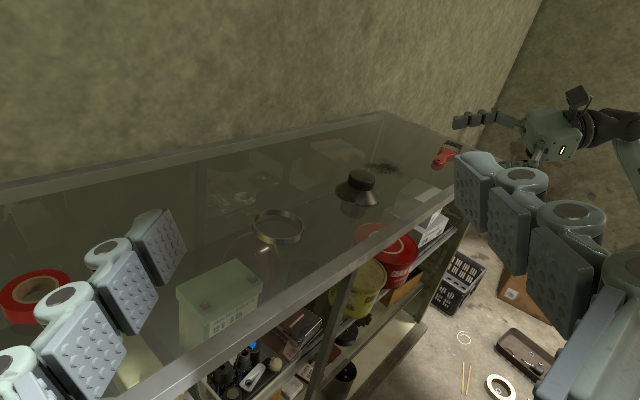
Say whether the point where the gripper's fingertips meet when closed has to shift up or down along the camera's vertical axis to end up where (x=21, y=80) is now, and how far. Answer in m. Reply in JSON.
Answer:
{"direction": "up", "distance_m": 0.191}

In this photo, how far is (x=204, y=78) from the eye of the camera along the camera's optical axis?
804mm

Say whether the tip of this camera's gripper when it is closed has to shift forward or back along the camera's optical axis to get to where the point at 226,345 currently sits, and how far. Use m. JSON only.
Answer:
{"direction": "forward", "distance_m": 0.250}

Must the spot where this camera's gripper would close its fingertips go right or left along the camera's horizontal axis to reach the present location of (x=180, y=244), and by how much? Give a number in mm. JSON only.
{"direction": "left", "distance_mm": 56}

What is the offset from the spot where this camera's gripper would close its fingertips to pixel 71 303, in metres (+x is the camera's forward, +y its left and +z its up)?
(-0.050, 0.066, -0.027)

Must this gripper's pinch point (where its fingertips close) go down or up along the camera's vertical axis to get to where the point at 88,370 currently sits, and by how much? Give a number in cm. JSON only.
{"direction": "down", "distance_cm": 4.3}

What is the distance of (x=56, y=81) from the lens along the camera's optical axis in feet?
1.97

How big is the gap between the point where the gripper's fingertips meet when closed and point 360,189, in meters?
0.58

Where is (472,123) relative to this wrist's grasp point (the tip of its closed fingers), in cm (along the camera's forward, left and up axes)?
(48.7, -27.4, 13.8)

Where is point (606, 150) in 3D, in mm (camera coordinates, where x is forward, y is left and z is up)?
(2383, -1902, 329)

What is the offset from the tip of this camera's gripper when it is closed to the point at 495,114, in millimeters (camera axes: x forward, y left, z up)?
(478, -310, 152)

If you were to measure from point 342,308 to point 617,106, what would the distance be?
2604 millimetres

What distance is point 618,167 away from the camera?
2367mm

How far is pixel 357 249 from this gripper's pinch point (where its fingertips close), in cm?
45.7

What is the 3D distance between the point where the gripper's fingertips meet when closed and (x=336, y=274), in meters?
0.40

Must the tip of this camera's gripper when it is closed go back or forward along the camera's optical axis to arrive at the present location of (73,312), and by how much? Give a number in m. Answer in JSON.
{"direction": "back", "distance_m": 0.052}

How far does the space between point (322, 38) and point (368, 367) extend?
1.10m

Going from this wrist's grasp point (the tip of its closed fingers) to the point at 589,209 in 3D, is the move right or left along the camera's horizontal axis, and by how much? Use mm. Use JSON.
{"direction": "right", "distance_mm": 73}

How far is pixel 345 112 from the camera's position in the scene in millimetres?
1287

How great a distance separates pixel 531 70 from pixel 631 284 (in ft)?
9.83
